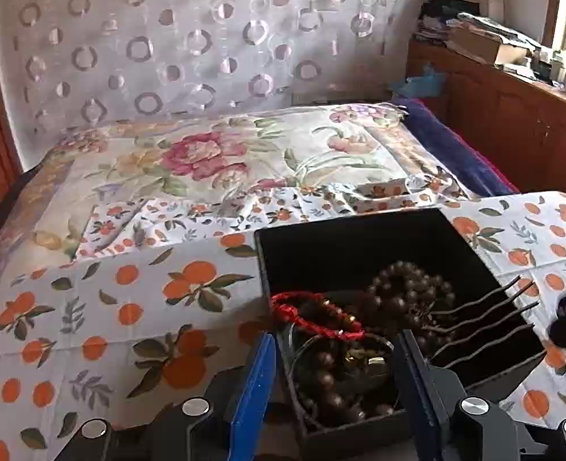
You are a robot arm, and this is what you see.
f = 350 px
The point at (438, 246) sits 9in from the camera.
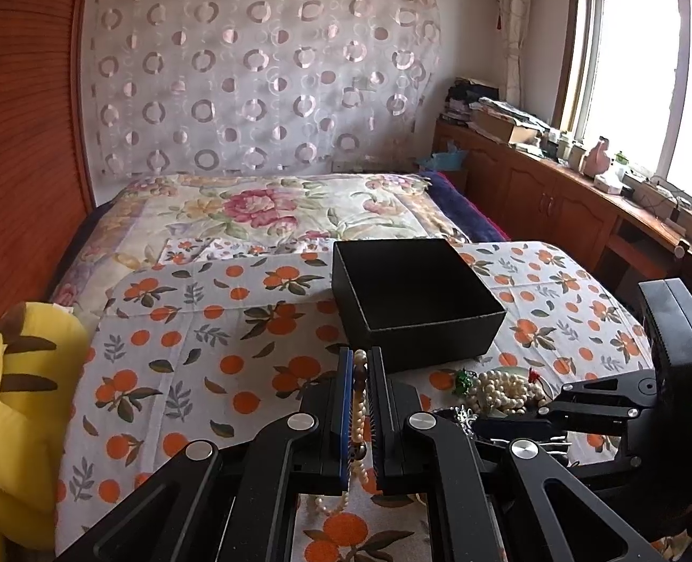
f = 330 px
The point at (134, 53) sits 51in from the camera.
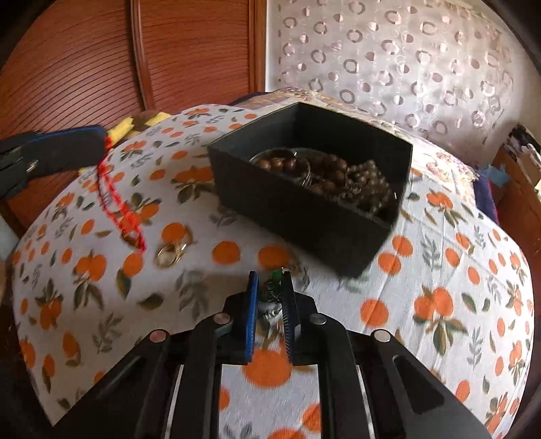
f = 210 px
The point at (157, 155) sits 9in from the camera.
